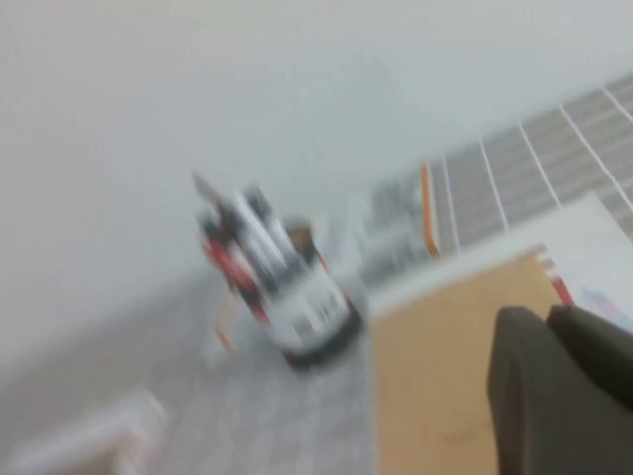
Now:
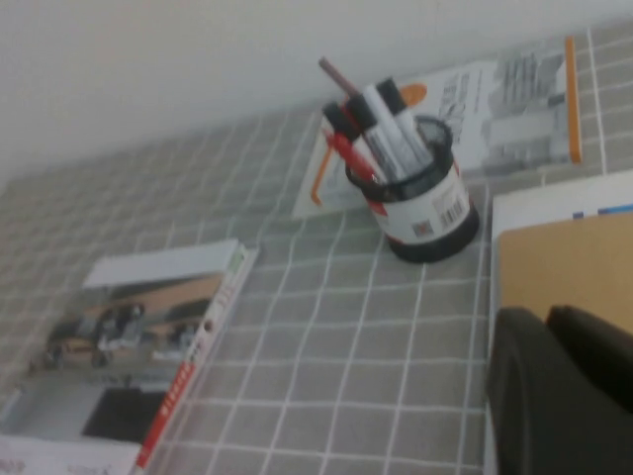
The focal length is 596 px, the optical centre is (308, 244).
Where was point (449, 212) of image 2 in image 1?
[324, 306]
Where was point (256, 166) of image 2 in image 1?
[170, 321]
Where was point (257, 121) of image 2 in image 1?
[175, 285]
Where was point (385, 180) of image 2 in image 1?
[258, 282]
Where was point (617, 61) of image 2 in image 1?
[465, 176]
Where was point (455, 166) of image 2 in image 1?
[321, 261]
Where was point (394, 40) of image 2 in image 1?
[283, 193]
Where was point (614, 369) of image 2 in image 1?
on the gripper
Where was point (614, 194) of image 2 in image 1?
[462, 266]
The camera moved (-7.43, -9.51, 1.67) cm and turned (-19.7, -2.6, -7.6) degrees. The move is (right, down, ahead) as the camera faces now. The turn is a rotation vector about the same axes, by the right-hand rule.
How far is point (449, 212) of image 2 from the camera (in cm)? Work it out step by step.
In image 1: (324, 306)
Lens distortion: small
Corrected for the turn = (324, 306) rotated by (19.7, 2.6, 7.6) degrees = (357, 102)
Disparity in y = 102 - 212 = -110 px
Pixels from centre = 102 - 244 = -142 px
Depth = (focal length * move down - pixels from centre * move ahead) / disparity = (596 * (-9.51) - (-142) * 1.67) / (-110) = (-5667.96 - (-237.14)) / (-110) = -5430.82 / (-110) = 49.4 cm
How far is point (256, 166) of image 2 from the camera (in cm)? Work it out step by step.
In image 1: (170, 321)
Lens distortion: small
Corrected for the turn = (170, 321) rotated by (19.7, 2.6, 7.6) degrees = (201, 97)
Disparity in y = 97 - 166 = -69 px
Pixels from centre = 97 - 244 = -147 px
Depth = (focal length * move down - pixels from centre * move ahead) / disparity = (596 * (-9.51) - (-147) * 1.67) / (-69) = (-5667.96 - (-245.49)) / (-69) = -5422.47 / (-69) = 78.6 cm
